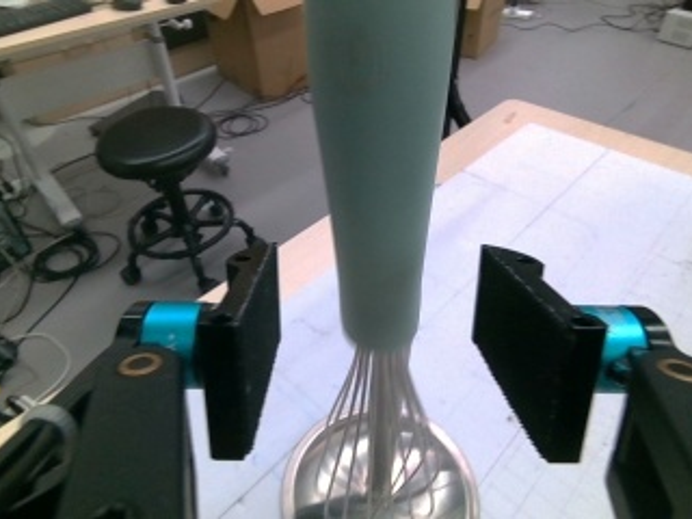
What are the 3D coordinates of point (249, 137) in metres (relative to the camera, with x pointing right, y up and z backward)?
(-0.417, 0.529, -2.011)

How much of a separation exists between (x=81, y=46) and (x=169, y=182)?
769mm

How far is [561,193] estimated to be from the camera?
64.1 cm

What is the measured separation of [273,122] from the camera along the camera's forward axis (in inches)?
82.93

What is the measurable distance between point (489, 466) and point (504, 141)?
526 mm

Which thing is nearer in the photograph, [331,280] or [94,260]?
[331,280]

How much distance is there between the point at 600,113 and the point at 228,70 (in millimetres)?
1777

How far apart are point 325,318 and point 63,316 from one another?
45.40 inches

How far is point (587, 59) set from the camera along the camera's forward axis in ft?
8.329

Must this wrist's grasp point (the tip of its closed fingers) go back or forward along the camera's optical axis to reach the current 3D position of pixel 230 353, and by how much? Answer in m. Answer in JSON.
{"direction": "back", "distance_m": 0.036}

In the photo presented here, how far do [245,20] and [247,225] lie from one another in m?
1.072

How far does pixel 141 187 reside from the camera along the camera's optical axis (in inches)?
70.45

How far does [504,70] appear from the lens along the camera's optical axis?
2.457 m

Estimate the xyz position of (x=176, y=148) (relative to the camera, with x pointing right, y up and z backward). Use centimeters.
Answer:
(-42.0, 27.5, -114.1)

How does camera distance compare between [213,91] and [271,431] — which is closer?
[271,431]

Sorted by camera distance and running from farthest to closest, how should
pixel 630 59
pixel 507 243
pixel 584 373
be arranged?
pixel 630 59
pixel 507 243
pixel 584 373

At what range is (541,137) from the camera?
0.750 meters

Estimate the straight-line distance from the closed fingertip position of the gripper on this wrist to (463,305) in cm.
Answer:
40.1

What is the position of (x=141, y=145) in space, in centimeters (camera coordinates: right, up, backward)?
(-51.4, 28.6, -115.7)

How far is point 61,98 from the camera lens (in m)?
1.619

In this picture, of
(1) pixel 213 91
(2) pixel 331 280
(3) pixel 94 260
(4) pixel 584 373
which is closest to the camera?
(4) pixel 584 373

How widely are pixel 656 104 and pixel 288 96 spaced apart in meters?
1.691

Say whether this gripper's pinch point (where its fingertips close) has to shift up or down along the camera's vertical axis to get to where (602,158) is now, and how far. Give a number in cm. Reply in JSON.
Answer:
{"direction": "up", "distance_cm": 15.5}

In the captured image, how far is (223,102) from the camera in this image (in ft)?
7.381

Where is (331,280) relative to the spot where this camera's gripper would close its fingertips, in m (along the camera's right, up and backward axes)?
(-0.023, -0.017, -0.413)

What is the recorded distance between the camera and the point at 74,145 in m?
2.006
